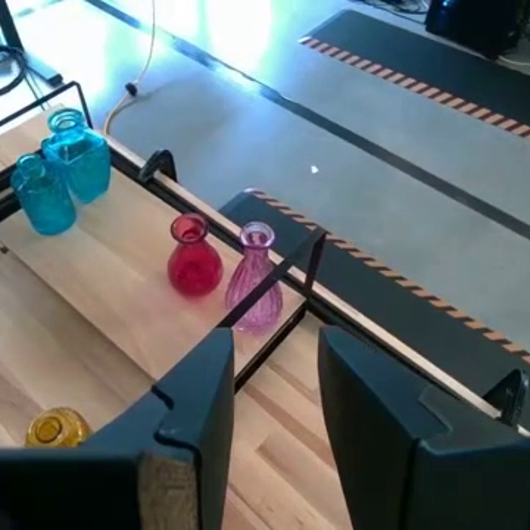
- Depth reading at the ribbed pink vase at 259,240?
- 0.471 m
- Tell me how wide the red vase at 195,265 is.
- 0.056 m
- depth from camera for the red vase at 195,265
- 0.564 m
